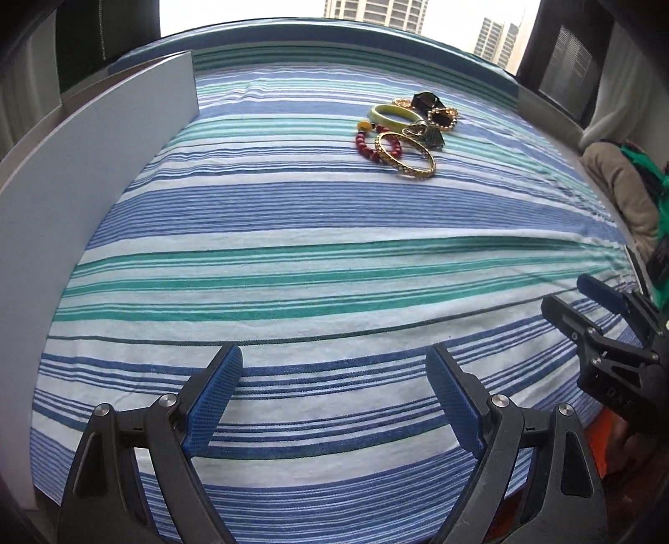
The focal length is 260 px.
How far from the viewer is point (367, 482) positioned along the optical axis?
3.56 inches

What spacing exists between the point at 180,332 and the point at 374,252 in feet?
0.41

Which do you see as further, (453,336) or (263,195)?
(263,195)

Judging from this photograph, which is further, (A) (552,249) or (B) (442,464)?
(A) (552,249)

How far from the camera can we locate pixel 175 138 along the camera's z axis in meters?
0.23

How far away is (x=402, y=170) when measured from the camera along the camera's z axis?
0.21m

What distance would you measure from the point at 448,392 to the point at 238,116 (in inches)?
13.24

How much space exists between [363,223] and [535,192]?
0.931 feet

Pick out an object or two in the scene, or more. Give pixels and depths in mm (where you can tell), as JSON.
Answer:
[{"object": "gold bangle", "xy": [406, 156]}, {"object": "cardboard box", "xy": [84, 159]}, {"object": "striped cloth", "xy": [335, 234], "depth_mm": 166}, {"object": "red bead bracelet", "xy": [367, 144]}, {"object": "pale green bangle", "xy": [393, 115]}]

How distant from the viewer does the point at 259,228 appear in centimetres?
16.3

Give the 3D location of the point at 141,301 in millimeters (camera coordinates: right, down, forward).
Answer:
(-114, 14, 124)

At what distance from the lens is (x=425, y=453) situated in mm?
99

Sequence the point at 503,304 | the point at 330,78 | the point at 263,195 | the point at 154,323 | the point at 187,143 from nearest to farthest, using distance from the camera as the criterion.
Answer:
the point at 154,323 → the point at 503,304 → the point at 263,195 → the point at 187,143 → the point at 330,78

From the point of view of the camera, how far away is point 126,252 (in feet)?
0.46

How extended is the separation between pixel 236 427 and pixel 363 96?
0.44 meters

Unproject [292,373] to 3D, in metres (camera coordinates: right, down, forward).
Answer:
(-0.018, 0.046, 0.117)

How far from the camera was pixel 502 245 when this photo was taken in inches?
7.23

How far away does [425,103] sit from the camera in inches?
12.01
